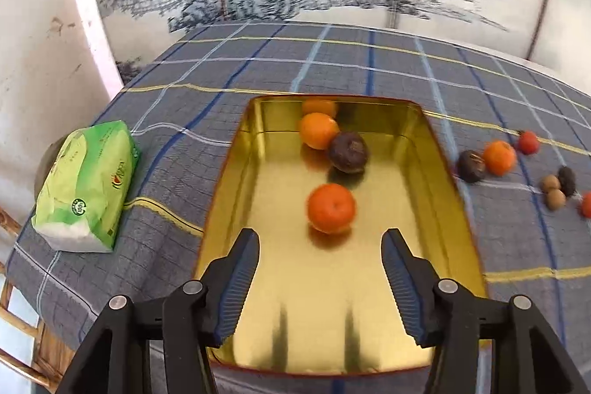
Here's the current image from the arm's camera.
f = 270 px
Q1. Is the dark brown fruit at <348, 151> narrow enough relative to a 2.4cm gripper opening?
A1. nope

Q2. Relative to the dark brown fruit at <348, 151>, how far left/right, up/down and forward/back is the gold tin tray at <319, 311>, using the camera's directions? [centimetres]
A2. left 2.6cm / down 11.5cm / back 7.1cm

